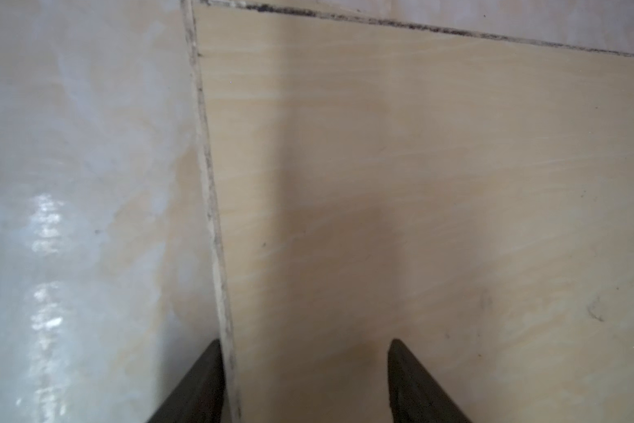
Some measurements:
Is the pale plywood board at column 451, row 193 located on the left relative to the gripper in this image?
No
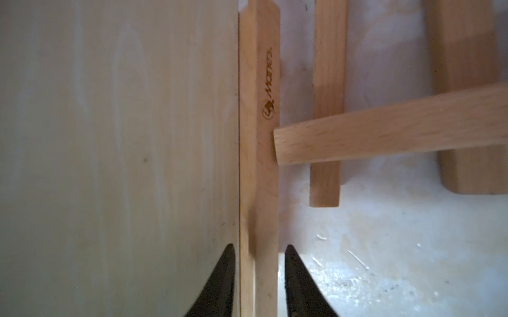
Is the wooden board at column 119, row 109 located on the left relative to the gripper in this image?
Yes
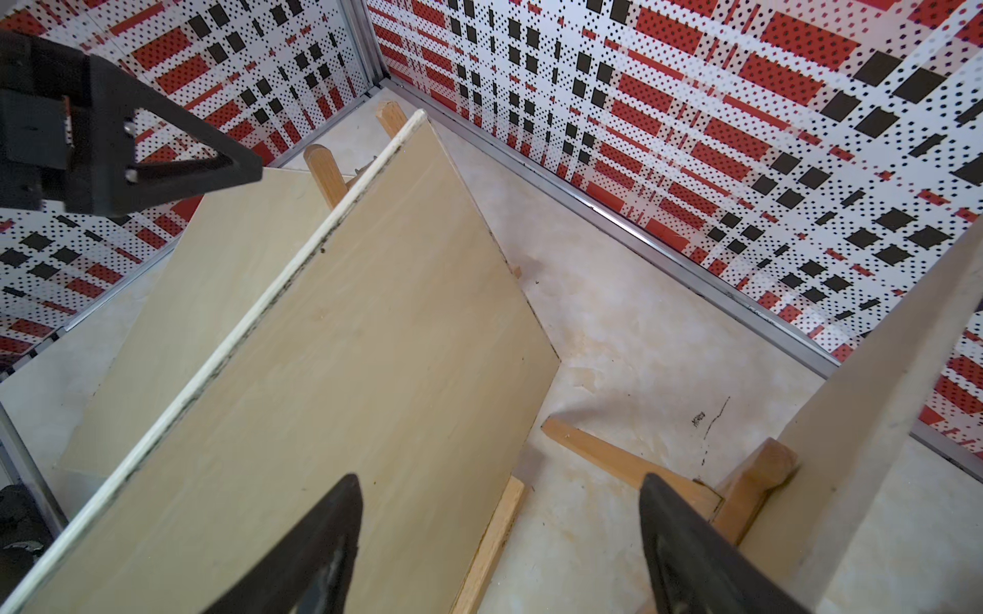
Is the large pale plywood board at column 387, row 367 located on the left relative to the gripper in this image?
Yes
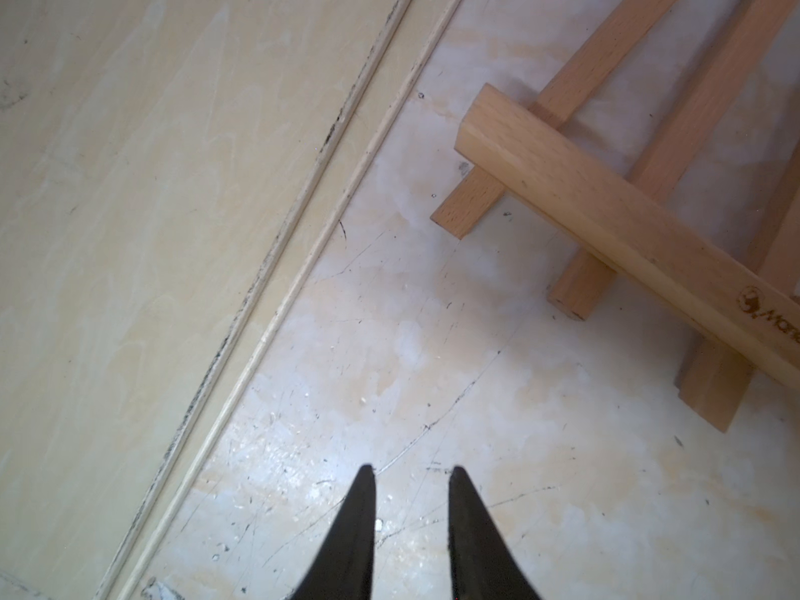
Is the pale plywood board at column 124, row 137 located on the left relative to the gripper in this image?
Yes
